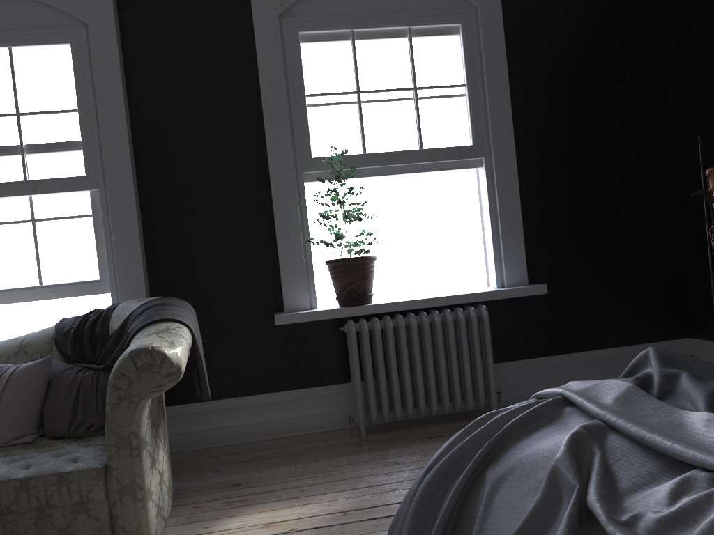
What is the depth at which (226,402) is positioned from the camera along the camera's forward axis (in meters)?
4.49

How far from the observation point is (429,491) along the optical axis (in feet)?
6.66

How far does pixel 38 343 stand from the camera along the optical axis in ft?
12.1

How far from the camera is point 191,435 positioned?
4430mm

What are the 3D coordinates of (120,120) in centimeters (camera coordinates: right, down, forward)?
(-162, -109, 423)

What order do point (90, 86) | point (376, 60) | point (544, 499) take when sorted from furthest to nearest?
1. point (376, 60)
2. point (90, 86)
3. point (544, 499)

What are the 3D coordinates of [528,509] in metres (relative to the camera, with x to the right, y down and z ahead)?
(0.45, 0.61, 1.63)

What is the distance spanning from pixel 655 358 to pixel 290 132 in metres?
3.05

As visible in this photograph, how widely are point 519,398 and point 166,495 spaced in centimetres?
275

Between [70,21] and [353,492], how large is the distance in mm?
3609

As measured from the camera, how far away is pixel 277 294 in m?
4.54

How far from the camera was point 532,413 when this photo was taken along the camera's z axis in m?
1.99

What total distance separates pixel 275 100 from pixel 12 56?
1774 mm

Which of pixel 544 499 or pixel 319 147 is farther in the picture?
pixel 319 147

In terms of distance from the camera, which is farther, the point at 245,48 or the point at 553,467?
the point at 245,48

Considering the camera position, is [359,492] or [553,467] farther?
[359,492]

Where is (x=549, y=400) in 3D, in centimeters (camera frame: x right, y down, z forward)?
(63, 40, 203)

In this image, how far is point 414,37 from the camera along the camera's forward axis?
4.58 m

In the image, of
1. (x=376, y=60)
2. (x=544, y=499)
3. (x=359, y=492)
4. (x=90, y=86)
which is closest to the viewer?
(x=544, y=499)

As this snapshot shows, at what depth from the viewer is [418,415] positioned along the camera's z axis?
14.4 ft

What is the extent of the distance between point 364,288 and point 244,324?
93 centimetres

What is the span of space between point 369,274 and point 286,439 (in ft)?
4.37

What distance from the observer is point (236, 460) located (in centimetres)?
408
